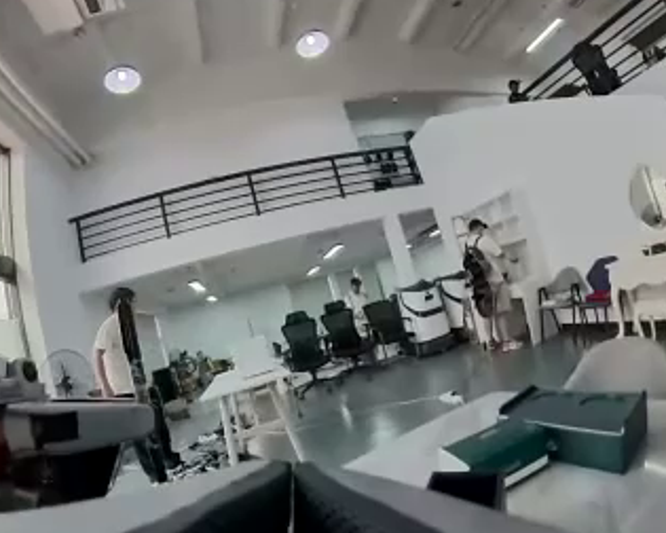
Looking at this photo, what's the depth of the spot at pixel x=339, y=402?
[1] 3.60 meters [2] 0.80 meters [3] 7.63 meters [4] 1.70 meters
1
Looking at this photo, what's the depth of the spot at pixel x=464, y=381?
[1] 3.12 meters [2] 5.02 meters
1
Looking at this photo, what's the depth of the spot at pixel x=333, y=345?
[1] 2.26 meters [2] 1.11 meters [3] 0.54 meters [4] 4.61 meters
4
Looking at this photo, what's the depth of the spot at pixel x=523, y=53?
[1] 6.88 meters [2] 3.37 meters [3] 14.04 meters
1
